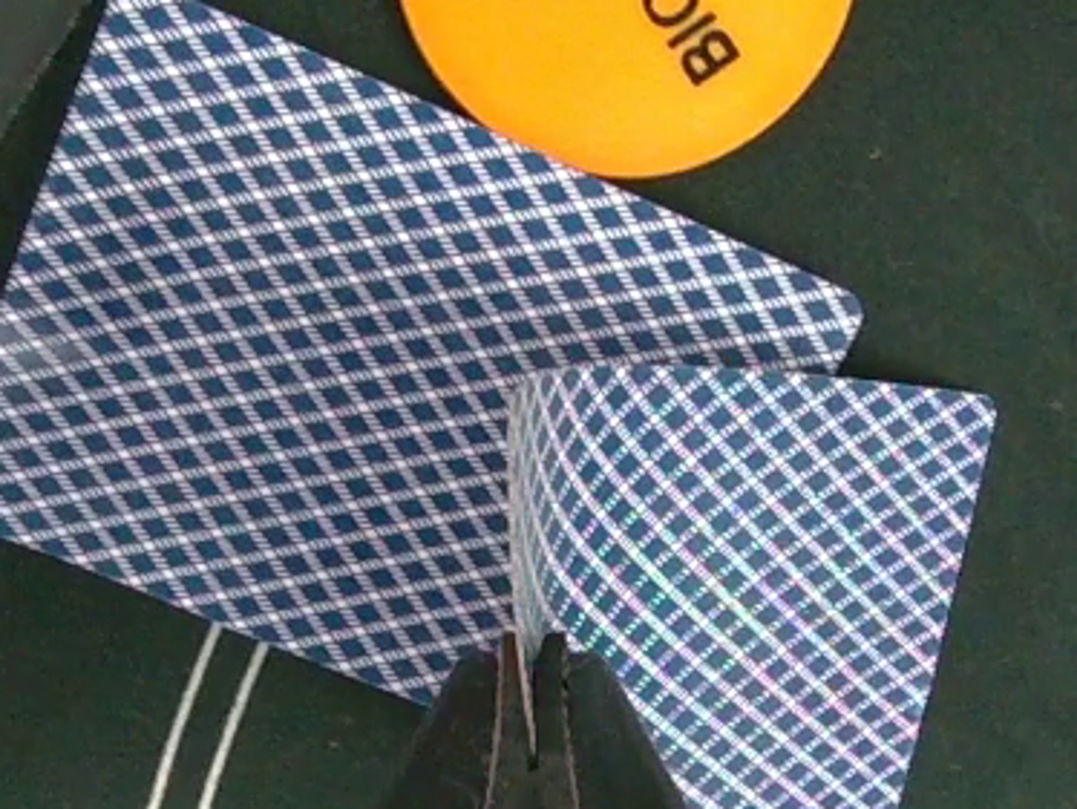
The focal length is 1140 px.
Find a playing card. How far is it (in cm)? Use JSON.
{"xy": [289, 280], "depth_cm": 11.7}
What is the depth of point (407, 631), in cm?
12.4
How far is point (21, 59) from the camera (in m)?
0.12
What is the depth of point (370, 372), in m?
0.12
